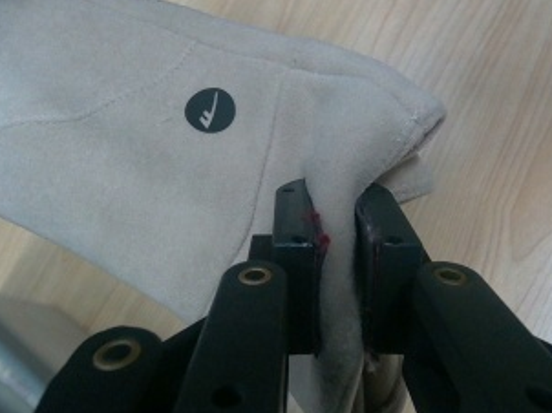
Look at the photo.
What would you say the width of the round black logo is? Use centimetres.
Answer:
Roughly 1.6 cm.
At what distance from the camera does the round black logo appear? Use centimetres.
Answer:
Roughly 13.8 cm.
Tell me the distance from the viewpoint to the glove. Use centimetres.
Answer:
Roughly 14.8 cm.
